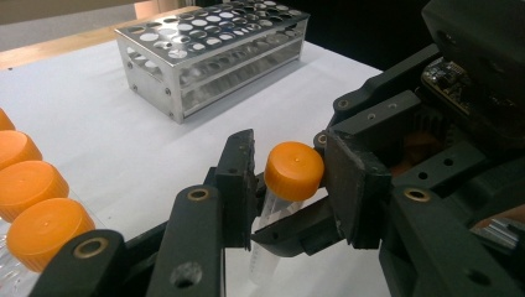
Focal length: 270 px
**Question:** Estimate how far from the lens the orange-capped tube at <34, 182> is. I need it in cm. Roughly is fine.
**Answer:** about 9 cm

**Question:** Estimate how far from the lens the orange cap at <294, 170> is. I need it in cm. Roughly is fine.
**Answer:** about 9 cm

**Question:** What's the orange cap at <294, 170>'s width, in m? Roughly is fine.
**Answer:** about 0.02 m

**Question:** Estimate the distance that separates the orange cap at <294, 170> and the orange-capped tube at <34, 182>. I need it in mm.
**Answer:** about 90 mm

